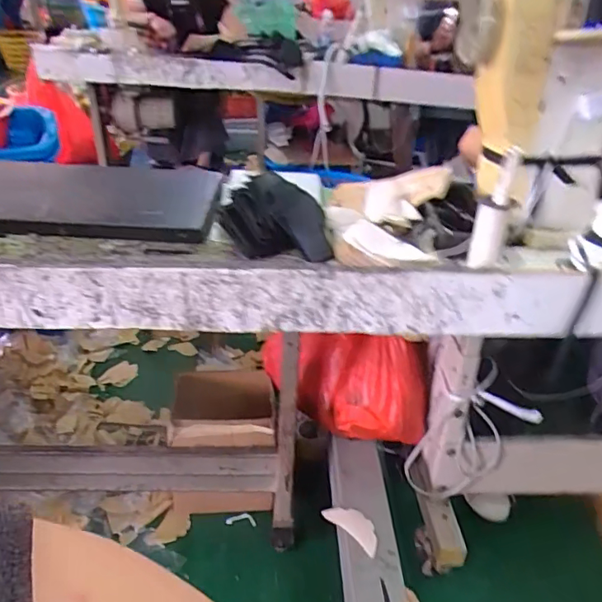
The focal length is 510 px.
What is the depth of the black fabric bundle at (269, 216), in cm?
91.7
